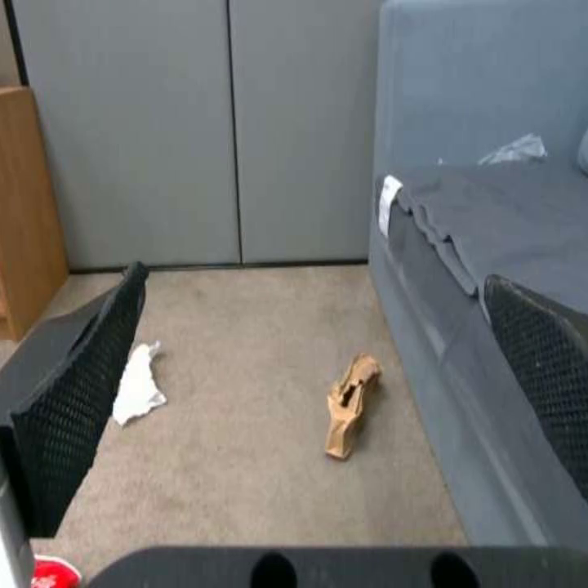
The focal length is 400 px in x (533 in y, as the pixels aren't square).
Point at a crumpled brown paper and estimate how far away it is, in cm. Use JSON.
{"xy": [349, 405], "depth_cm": 69.6}
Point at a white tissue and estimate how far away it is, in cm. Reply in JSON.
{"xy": [135, 386], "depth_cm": 80.4}
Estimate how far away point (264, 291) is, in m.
1.12
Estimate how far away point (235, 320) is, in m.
1.02
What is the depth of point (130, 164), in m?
1.13
